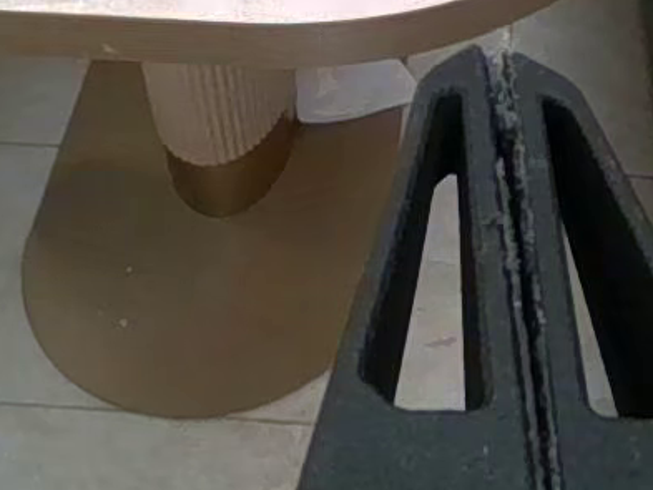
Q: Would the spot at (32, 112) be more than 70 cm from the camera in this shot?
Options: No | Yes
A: Yes
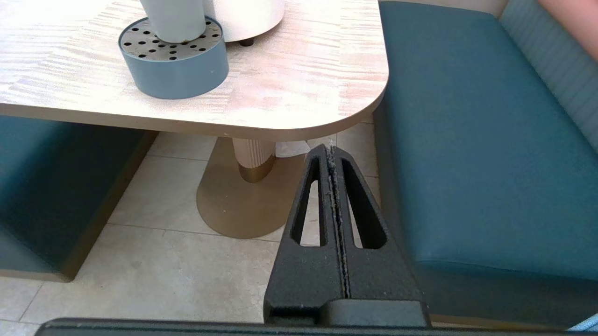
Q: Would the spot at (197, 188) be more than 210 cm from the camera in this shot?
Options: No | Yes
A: No
